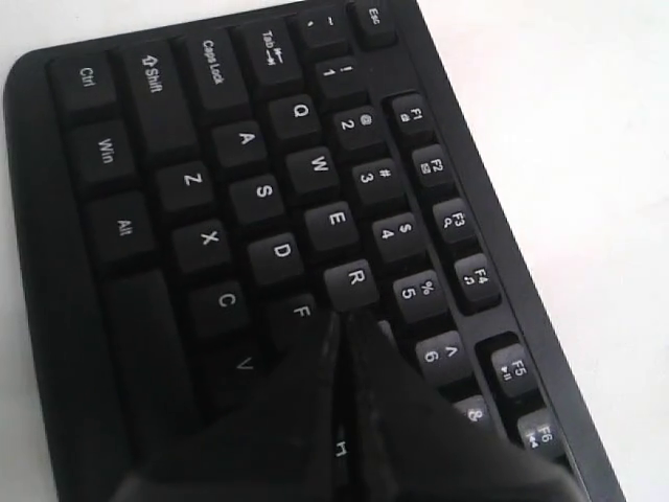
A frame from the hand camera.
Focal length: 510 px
### What is the distance between the camera and the point at x=620, y=45 (mm)? Reply in plain English.
Maybe 222 millimeters.

### What is the distance between the camera and the point at x=418, y=329 (mm)? Reply in plain English.
Maybe 150 millimeters.

### What is the distance between the camera and the point at x=621, y=361 (mm)? Reply in plain English.
Maybe 184 millimeters.

### What is the distance between the camera and the point at x=441, y=89 (mm)? Reply in plain English.
Maybe 174 millimeters.

### What is the distance between the camera and the point at x=517, y=362 (mm)? Reply in plain English.
Maybe 149 millimeters.

### What is the distance between the camera and the point at x=596, y=90 (mm)? Reply in plain English.
Maybe 213 millimeters.

